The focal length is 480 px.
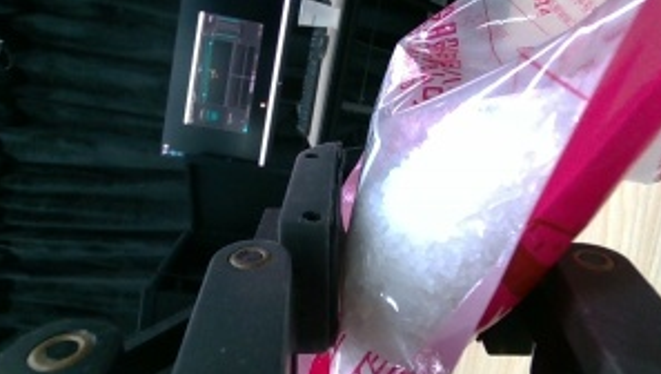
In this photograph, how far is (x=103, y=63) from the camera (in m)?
2.26

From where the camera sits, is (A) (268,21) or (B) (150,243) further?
(B) (150,243)

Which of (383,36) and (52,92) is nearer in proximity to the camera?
(383,36)

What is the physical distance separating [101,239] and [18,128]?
0.63 metres

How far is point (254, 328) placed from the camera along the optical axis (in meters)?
0.06

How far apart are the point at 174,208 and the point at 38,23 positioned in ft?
3.30

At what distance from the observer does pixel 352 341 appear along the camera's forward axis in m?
0.09

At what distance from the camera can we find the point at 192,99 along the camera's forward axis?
1797mm

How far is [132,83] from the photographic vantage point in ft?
7.46

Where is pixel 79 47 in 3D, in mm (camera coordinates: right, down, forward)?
(-1126, -627, 2249)

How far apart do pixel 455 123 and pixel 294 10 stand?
175.4 centimetres

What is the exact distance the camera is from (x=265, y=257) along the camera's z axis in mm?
78

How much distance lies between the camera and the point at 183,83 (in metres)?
1.78

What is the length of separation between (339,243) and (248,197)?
1.92 m

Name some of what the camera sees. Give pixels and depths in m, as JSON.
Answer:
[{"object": "bag", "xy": [517, 176], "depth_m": 0.067}]

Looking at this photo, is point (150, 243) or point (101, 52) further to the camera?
point (150, 243)

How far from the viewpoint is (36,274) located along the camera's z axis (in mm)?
2482

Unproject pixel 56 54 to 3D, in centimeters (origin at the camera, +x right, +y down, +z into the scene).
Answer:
(-122.8, -59.8, 225.9)
